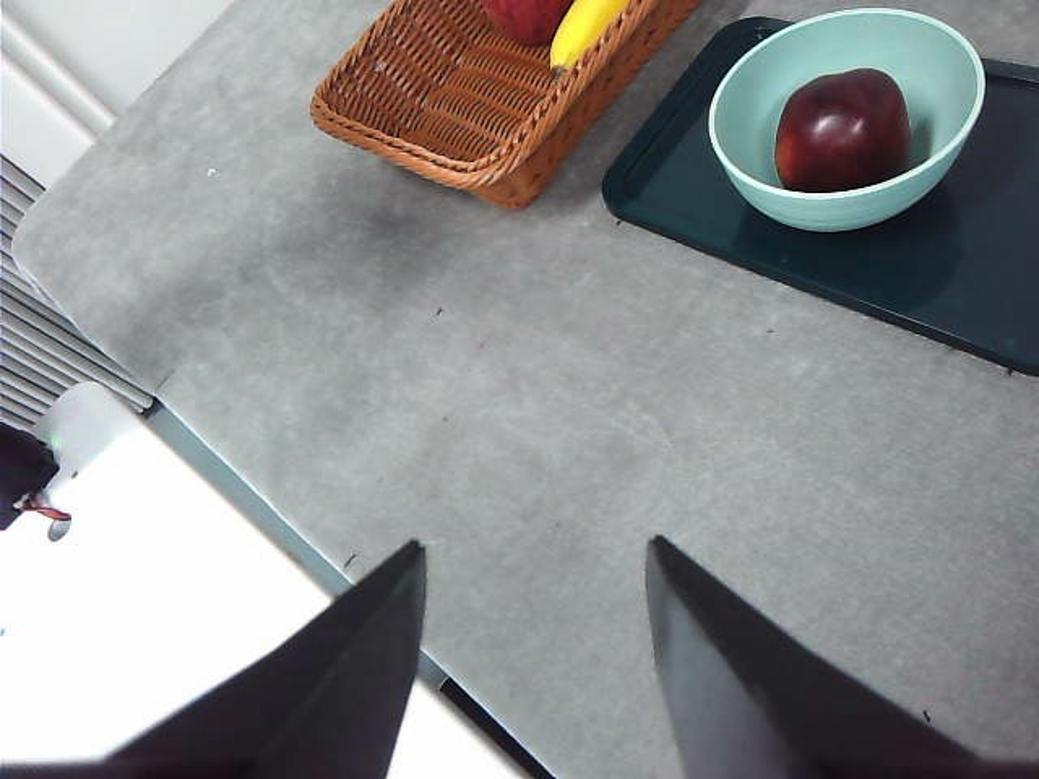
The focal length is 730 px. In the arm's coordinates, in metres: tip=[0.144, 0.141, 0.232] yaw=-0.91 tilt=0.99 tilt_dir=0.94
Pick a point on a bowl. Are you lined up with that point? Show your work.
Bowl: at (763, 83)
Going straight down, the gripper lands at: (740, 732)
Offset right in the image: about 0.063 m
Offset up in the image: about 0.304 m
Image right, in the arm's axes = (cos(yaw), sin(yaw)) = (cos(-0.91), sin(-0.91)) = (0.614, -0.790)
Image up, in the arm's axes = (-sin(yaw), cos(yaw)) = (0.790, 0.614)
Move = offset right * image right + offset up * image up = 0.063 * (0.614, -0.790) + 0.304 * (0.790, 0.614) = (0.279, 0.137) m
Target = tip + move = (0.144, 0.141) + (0.279, 0.137) = (0.423, 0.278) m
Length of the move = sqrt(0.279^2 + 0.137^2) = 0.311 m
Lined up (within 0.02 m)? 0.311 >= 0.02, so no
